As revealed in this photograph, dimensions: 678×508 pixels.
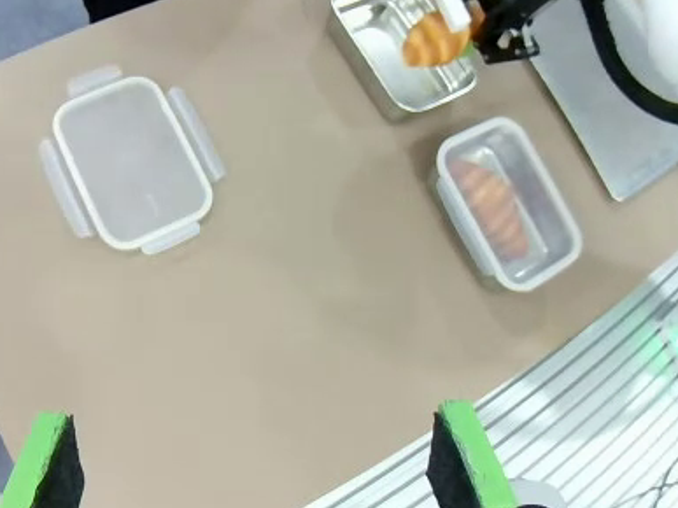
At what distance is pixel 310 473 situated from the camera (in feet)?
2.082

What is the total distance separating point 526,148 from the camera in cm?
73.7

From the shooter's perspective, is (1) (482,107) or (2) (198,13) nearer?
(2) (198,13)

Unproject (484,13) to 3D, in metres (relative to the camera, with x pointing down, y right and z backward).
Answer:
(-0.233, 0.147, -0.582)

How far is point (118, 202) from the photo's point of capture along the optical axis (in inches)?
25.26

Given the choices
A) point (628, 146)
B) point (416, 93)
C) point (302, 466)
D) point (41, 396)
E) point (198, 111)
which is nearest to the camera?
point (41, 396)

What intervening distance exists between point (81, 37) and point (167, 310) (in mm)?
343

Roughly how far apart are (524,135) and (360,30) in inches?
9.66

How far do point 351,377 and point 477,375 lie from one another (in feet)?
0.500

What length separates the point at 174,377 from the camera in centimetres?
61.9

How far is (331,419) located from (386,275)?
17.0 cm

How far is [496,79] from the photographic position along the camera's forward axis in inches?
32.58

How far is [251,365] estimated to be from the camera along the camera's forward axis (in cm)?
64.5

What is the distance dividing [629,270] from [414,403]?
373 mm

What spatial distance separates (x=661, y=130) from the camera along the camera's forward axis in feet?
2.966

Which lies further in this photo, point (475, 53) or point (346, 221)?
point (475, 53)

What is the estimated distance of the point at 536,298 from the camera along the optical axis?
76.2 centimetres

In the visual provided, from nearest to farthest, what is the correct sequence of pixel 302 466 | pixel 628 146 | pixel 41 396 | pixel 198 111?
pixel 41 396 → pixel 302 466 → pixel 198 111 → pixel 628 146

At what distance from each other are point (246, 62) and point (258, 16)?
0.071 m

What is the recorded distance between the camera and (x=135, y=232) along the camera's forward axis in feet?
2.100

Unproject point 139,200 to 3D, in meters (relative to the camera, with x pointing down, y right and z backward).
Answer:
(-0.057, -0.211, -0.648)

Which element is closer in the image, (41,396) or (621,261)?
(41,396)

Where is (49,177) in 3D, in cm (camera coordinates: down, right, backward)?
(-8.2, -30.7, -62.7)
